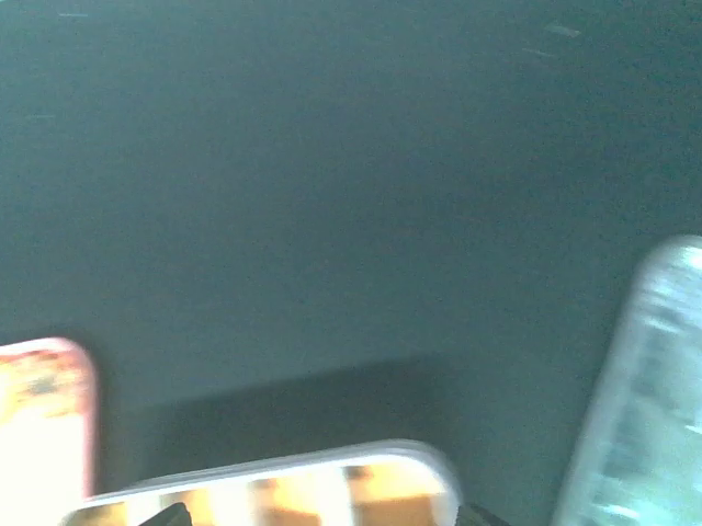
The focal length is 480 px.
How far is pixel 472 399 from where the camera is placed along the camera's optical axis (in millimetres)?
239

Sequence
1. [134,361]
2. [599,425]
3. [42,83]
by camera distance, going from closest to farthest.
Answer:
[599,425] < [134,361] < [42,83]

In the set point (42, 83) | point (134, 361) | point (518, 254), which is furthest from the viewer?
point (42, 83)

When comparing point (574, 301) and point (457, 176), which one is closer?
point (574, 301)

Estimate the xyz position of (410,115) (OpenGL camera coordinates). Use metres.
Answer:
(0.035, 0.088, -0.288)

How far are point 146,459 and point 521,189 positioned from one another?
0.846 ft

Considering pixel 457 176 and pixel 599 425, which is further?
pixel 457 176

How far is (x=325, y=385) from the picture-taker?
25.4 cm

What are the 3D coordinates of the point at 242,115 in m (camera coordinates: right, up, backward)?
(-0.072, 0.098, -0.311)

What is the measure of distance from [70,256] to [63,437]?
117 millimetres

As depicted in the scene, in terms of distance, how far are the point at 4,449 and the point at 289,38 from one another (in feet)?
1.06

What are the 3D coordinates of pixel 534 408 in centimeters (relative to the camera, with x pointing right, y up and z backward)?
(8.7, -7.0, -23.3)

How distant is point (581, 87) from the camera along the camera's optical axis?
0.27m

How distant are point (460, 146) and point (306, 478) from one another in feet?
0.64

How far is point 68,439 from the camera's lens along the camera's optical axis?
27.0 cm

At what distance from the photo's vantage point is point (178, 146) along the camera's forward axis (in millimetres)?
315

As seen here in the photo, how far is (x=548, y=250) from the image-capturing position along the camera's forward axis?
25.2cm

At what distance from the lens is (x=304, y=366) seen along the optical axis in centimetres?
25.9

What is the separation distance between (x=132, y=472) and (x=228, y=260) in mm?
134

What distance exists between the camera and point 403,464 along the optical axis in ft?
0.64

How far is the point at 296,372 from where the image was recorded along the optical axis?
25.9 cm

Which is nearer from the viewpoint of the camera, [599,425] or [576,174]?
[599,425]
